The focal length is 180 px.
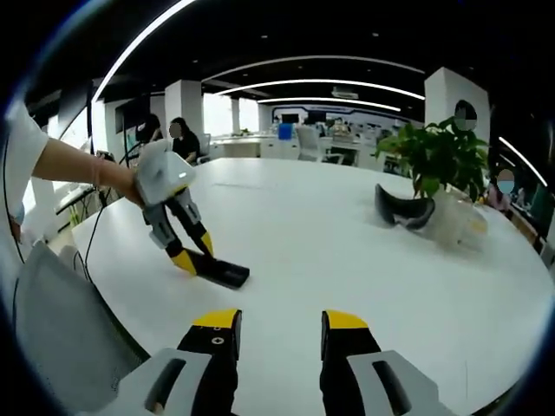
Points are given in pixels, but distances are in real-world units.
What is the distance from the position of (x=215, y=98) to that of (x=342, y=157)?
435.4cm

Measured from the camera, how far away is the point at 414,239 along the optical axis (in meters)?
0.345

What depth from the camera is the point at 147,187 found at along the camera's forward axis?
0.604ft

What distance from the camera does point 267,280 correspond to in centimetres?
26.9

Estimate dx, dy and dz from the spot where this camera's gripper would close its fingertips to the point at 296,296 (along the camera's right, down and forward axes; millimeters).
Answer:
(14, 48, 112)

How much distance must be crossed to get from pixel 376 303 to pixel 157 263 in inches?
14.90

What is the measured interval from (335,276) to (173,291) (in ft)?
0.841

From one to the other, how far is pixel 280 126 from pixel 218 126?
8.422 ft

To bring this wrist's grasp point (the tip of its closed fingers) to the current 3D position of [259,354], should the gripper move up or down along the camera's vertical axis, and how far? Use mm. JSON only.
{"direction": "down", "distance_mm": 92}

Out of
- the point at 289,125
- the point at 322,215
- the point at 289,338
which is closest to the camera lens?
the point at 289,338

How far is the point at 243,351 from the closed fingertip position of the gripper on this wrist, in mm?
111

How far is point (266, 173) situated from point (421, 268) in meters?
0.707

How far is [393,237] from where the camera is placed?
35.5cm

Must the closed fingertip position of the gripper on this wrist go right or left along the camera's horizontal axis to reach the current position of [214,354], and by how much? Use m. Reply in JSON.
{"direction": "left", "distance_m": 0.038}

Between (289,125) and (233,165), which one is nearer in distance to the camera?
(233,165)

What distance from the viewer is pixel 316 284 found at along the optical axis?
25.8 cm

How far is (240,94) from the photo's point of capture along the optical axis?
472.0 cm

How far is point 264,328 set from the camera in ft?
0.641

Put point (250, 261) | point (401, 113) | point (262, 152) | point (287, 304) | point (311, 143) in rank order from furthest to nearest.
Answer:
1. point (401, 113)
2. point (262, 152)
3. point (311, 143)
4. point (250, 261)
5. point (287, 304)

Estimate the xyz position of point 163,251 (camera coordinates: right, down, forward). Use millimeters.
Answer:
(-235, 60, 321)

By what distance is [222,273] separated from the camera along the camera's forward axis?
0.877 feet

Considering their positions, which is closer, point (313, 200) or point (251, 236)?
point (251, 236)

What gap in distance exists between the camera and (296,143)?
2.679 metres

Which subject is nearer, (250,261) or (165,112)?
(250,261)

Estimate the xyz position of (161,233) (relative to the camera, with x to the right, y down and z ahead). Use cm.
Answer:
(-16.6, 1.6, 22.4)

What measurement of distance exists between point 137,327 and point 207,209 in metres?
0.373

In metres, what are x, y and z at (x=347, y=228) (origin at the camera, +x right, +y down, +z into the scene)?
(0.156, 0.014, 0.395)
